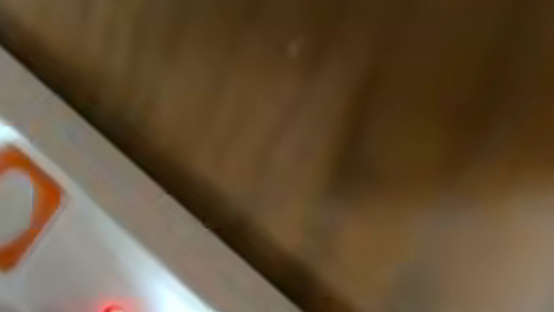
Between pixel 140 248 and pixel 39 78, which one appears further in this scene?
pixel 39 78

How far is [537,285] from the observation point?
11.7 centimetres

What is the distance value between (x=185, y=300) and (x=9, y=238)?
1.49 inches

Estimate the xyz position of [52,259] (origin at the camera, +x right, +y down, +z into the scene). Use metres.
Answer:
(-0.043, 0.020, 0.134)

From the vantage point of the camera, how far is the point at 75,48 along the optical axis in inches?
5.83

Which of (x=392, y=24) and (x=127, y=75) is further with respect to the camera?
(x=127, y=75)

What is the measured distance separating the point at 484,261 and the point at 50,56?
0.325ft

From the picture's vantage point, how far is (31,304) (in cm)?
13.6

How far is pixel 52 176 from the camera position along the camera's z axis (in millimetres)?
134

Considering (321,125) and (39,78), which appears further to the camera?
(39,78)

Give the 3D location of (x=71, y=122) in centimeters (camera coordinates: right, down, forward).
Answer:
(-4.3, -0.7, 14.6)

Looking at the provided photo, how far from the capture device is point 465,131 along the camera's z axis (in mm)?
115

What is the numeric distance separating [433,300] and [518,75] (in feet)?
0.144

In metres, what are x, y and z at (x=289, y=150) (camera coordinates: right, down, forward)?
(0.003, -0.001, 0.132)

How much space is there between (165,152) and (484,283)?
6.8 cm

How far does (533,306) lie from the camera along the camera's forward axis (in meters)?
0.118

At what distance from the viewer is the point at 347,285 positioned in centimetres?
13.4

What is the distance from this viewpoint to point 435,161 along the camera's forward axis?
4.69 inches

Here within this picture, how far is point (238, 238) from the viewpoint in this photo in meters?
0.143
